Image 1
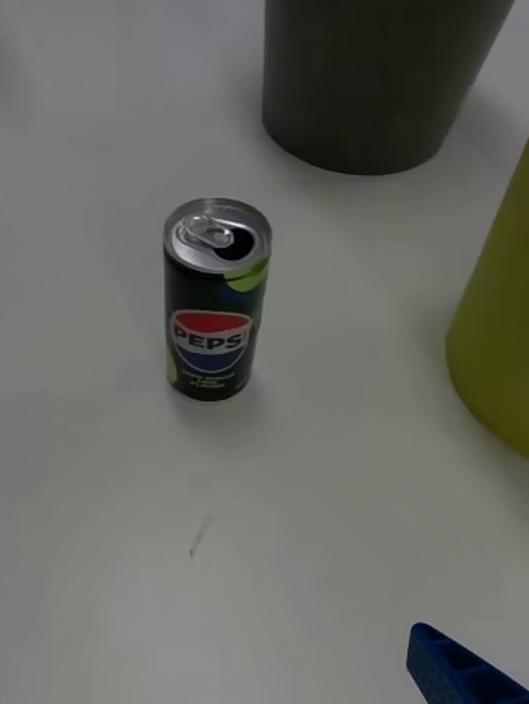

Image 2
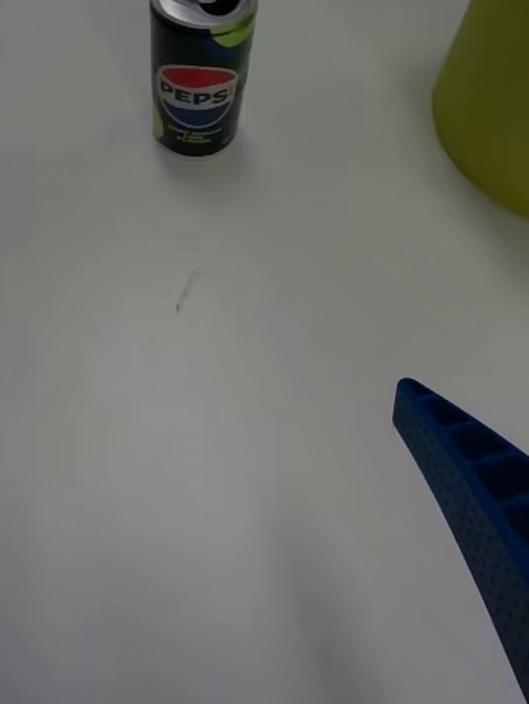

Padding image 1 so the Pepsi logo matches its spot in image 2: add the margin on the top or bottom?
Bottom

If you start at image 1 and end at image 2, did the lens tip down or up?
Down

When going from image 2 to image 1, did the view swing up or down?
Up

